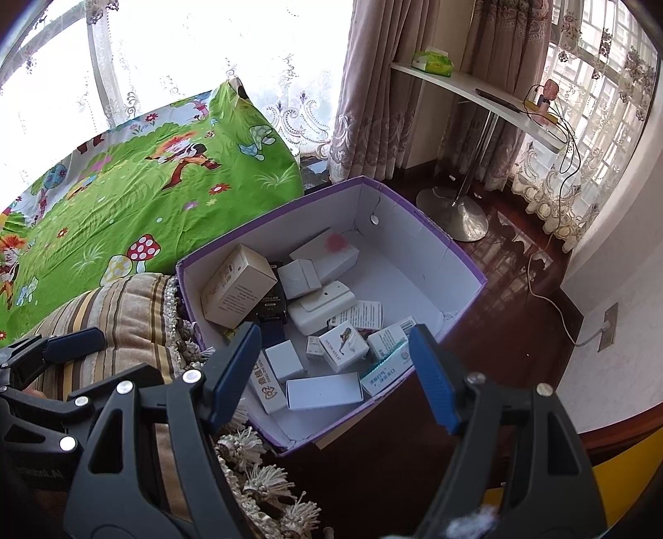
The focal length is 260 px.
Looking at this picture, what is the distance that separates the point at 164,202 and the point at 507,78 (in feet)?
4.94

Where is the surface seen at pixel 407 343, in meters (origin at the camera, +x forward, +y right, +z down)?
(0.257, 0.077, 0.092)

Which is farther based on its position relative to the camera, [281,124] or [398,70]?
[281,124]

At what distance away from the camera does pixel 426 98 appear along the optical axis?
3.333 feet

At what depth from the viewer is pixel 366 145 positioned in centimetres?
103.6

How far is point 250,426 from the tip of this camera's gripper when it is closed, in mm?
127

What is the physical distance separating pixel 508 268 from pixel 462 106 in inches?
37.54

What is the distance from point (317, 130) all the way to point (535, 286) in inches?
53.23

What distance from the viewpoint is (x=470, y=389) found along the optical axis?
0.217 feet

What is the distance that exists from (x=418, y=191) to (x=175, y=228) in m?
1.30

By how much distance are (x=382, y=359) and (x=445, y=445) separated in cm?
69.8

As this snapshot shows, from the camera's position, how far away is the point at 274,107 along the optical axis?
2.832 ft

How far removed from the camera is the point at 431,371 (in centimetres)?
8.3

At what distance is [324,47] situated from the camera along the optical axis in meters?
0.72

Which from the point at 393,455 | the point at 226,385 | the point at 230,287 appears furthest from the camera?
the point at 393,455

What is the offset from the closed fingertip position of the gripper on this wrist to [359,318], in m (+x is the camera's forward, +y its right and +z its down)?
(0.185, 0.028, 0.039)

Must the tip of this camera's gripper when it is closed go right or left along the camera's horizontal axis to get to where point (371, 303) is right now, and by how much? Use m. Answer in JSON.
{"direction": "right", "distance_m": 0.046}

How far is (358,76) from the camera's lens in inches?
29.86

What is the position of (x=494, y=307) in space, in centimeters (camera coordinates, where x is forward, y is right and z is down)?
(95.3, 69.8, 21.7)

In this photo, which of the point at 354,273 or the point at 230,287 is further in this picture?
the point at 354,273

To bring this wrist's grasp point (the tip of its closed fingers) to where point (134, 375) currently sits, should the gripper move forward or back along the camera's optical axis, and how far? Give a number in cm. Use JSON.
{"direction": "back", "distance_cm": 5.0}

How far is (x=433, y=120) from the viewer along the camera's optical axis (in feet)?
3.88

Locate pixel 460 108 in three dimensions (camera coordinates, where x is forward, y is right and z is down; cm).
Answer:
(117.9, 73.3, -87.4)

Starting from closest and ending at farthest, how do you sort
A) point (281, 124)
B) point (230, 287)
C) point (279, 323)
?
1. point (230, 287)
2. point (279, 323)
3. point (281, 124)

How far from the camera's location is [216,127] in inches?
18.16

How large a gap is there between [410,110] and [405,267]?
3.164 feet

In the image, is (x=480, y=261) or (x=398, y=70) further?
(x=480, y=261)
